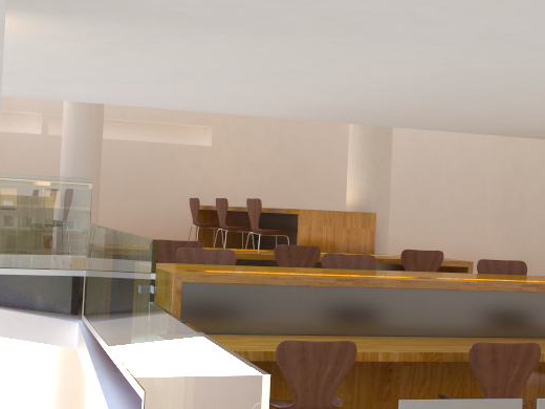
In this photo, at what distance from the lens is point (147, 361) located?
4.68 metres

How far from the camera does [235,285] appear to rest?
4896mm

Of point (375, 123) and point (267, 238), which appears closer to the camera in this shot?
point (375, 123)

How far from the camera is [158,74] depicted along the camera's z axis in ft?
6.87

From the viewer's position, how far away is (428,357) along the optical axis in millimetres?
4701

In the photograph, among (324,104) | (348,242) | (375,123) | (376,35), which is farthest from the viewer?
(348,242)

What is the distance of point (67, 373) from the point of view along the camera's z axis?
31.0 feet

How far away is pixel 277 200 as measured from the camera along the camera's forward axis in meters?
12.3

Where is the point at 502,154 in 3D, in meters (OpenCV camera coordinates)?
(2.39, -0.53, 10.01)

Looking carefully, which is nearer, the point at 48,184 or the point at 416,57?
the point at 416,57

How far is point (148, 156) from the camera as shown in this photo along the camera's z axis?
11.7 meters

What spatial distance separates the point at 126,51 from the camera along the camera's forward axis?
179 cm

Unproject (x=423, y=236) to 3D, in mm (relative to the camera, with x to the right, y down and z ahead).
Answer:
(1796, 378, 11376)

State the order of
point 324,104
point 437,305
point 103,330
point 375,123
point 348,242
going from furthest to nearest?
point 348,242, point 103,330, point 437,305, point 375,123, point 324,104

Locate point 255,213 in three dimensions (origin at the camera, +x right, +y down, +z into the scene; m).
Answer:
(-0.17, 0.08, 8.92)

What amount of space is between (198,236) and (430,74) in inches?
375

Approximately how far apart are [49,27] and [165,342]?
2856 millimetres

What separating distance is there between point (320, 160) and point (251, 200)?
369 cm

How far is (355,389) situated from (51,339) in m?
3.36

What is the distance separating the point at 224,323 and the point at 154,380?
561 millimetres

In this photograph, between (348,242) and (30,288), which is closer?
(30,288)

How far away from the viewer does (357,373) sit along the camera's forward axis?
5107 millimetres

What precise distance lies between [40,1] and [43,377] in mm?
10521
